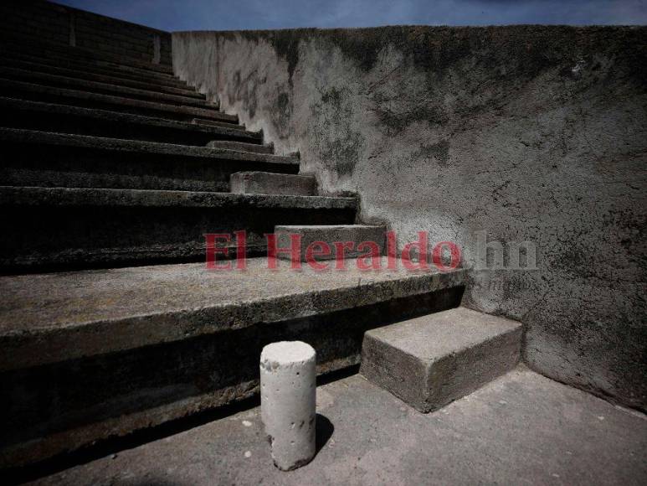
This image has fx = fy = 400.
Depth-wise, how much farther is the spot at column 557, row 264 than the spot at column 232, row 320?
30.4 cm
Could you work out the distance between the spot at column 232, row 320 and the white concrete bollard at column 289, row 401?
29.1 cm
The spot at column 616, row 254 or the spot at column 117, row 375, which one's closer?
The spot at column 117, row 375
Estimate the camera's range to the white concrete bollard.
107.0 cm
